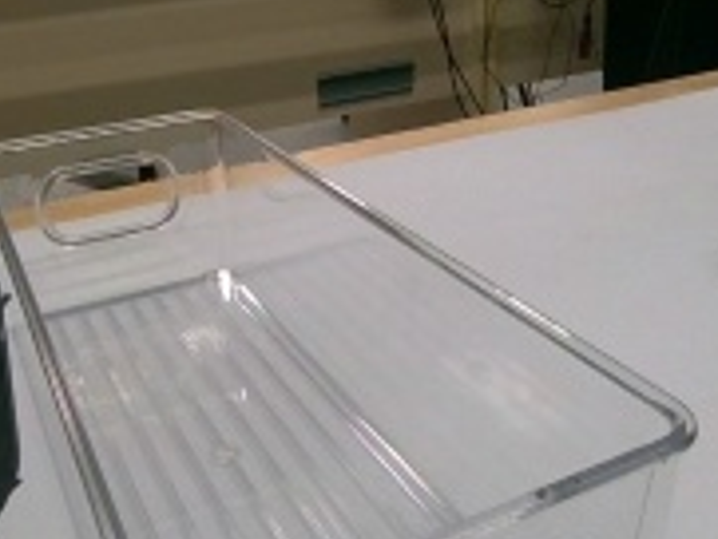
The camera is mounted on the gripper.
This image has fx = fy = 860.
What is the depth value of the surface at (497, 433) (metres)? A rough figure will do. 0.21 metres.
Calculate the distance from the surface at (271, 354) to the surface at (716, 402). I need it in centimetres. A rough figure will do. 15 centimetres.
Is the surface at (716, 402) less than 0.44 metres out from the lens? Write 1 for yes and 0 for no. 1
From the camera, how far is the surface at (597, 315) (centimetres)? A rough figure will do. 34 centimetres.
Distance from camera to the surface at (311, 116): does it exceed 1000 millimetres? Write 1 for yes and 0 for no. 1
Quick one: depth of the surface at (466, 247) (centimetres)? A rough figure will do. 40 centimetres.
